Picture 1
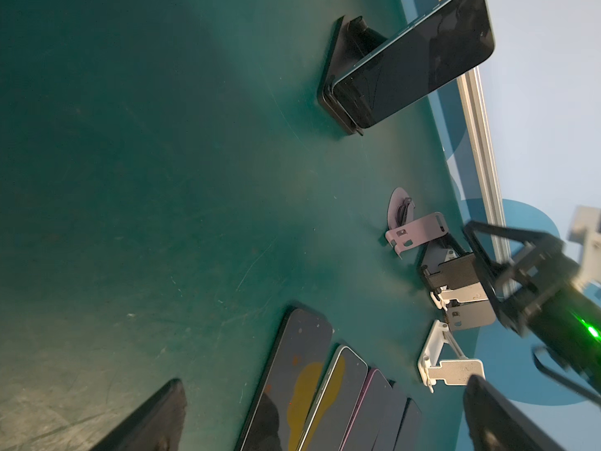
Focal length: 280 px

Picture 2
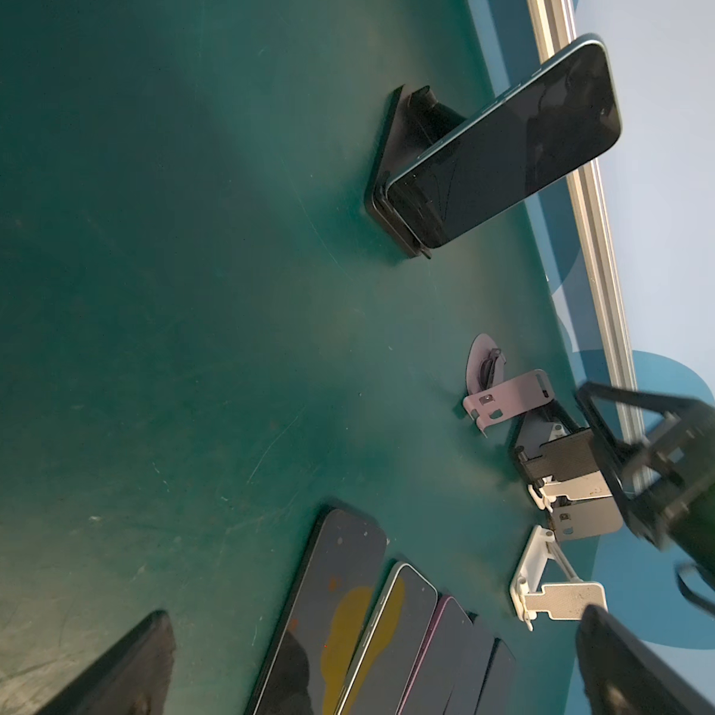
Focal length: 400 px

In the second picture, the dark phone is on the right.
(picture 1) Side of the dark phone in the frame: right.
